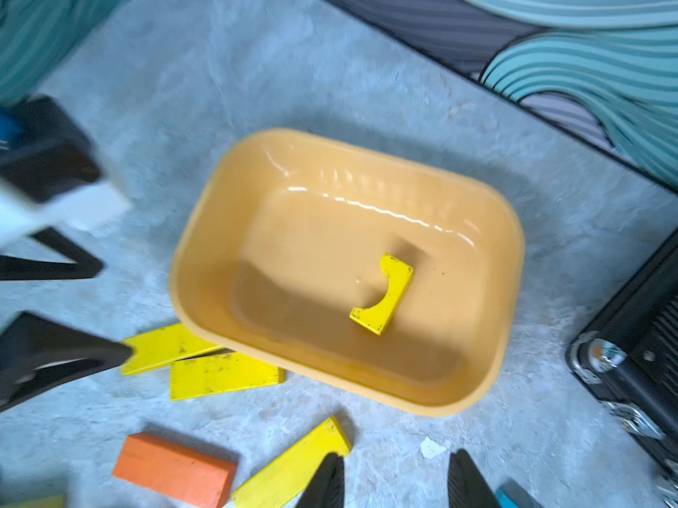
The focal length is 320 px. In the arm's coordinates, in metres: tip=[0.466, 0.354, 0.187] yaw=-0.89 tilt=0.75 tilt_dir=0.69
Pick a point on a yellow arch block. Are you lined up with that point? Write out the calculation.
Yellow arch block: at (372, 317)
Spot straight below the gripper: (388, 416)
Error right in the image: about -0.013 m
Error up in the image: about 0.070 m
Image right, in the arm's axes = (cos(yaw), sin(yaw)) = (cos(-0.89), sin(-0.89)) = (0.629, -0.777)
Image up, in the arm's axes = (-sin(yaw), cos(yaw)) = (0.777, 0.629)
Move = error right * image right + error up * image up = -0.013 * (0.629, -0.777) + 0.070 * (0.777, 0.629) = (0.046, 0.054) m
Target = tip + move = (0.466, 0.354) + (0.046, 0.054) = (0.512, 0.408) m
Distance to move = sqrt(0.046^2 + 0.054^2) = 0.071 m
Lined up (within 0.02 m)? 0.071 >= 0.02, so no
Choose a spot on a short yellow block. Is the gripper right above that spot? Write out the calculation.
Short yellow block: at (165, 345)
Spot straight below the gripper: (388, 416)
Error right in the image: about -0.185 m
Error up in the image: about 0.051 m
Image right, in the arm's axes = (cos(yaw), sin(yaw)) = (cos(-0.89), sin(-0.89)) = (0.629, -0.777)
Image up, in the arm's axes = (-sin(yaw), cos(yaw)) = (0.777, 0.629)
Move = error right * image right + error up * image up = -0.185 * (0.629, -0.777) + 0.051 * (0.777, 0.629) = (-0.077, 0.176) m
Target = tip + move = (0.466, 0.354) + (-0.077, 0.176) = (0.389, 0.530) m
Distance to move = sqrt((-0.077)^2 + 0.176^2) = 0.192 m
Lined up (within 0.02 m)? 0.192 >= 0.02, so no
